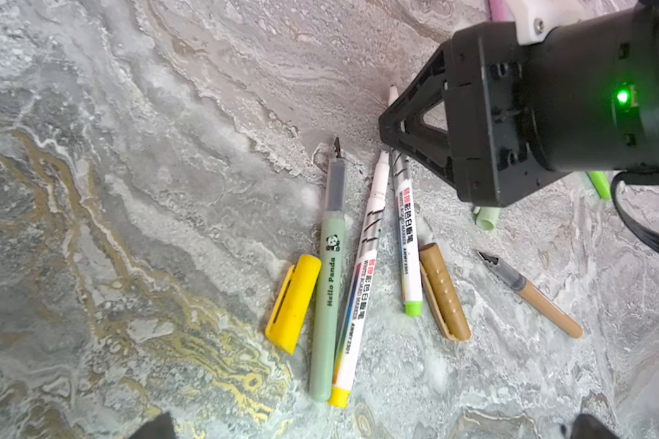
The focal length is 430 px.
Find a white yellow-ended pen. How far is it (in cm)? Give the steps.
Location: (364, 283)
Opposite edges: (337, 407), (385, 150)
Apparent size = sqrt((385 - 337)^2 + (407 - 150)^2) = 261 px
Physical size: about 12.9 cm
Depth = focal length * physical size / apparent size = 430 * 12.9 / 261 = 21.3 cm
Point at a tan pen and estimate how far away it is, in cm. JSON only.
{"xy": [534, 296], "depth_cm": 30.2}
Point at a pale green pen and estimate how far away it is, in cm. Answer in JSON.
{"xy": [327, 270], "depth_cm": 20.8}
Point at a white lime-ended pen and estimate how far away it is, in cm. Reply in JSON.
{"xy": [408, 244], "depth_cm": 25.0}
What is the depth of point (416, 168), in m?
0.27
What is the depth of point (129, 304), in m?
0.16
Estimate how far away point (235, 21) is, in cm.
21.4
